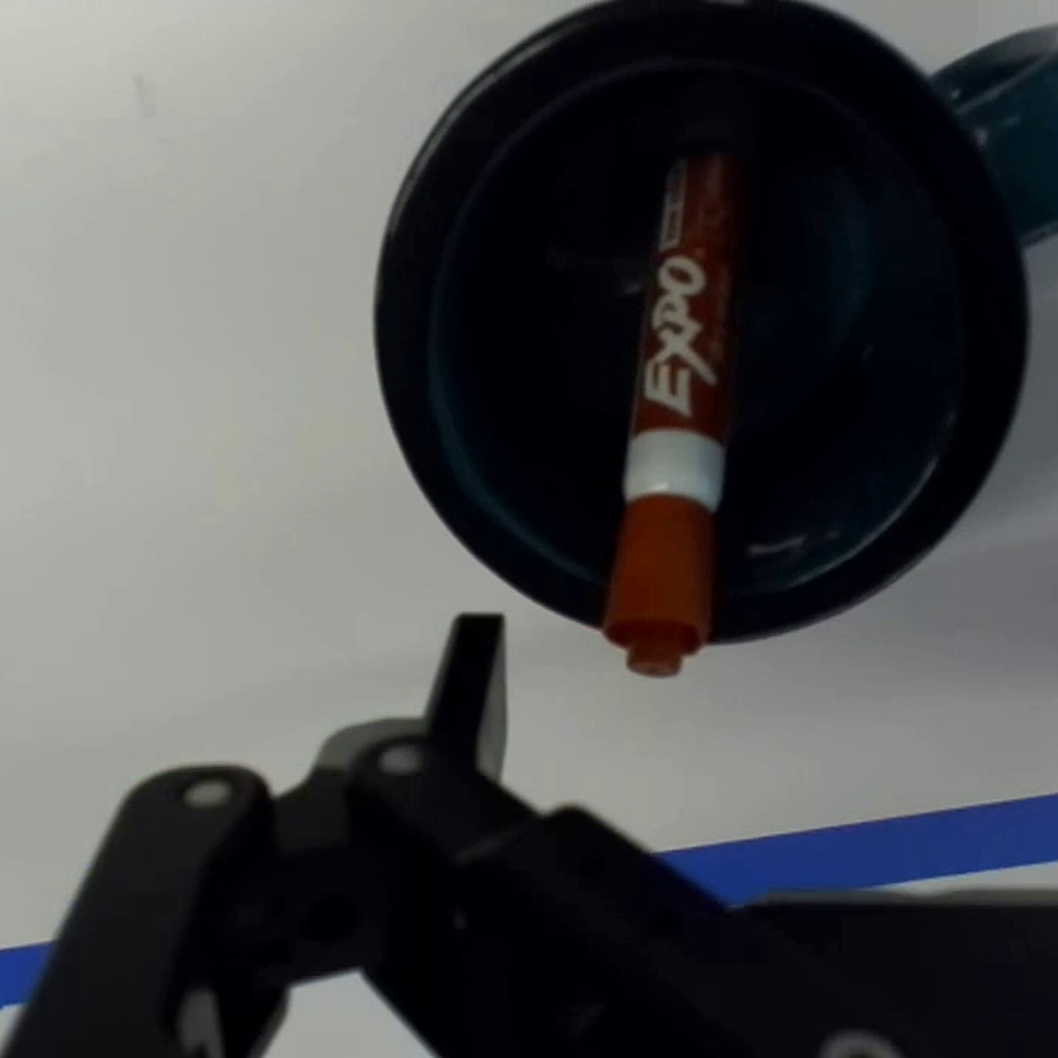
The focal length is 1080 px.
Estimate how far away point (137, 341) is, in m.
0.271
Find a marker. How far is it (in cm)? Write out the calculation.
Position in the image: (678, 413)
Edges: (632, 410), (730, 419)
Apparent size = √((730 − 632)² + (419 − 410)²) = 98 px
Real size ≈ 1.7 cm
Depth = focal length × real size / apparent size = 1080 × 1.7 / 98 = 18.7 cm
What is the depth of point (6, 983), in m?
0.367
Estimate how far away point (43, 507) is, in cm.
29.2
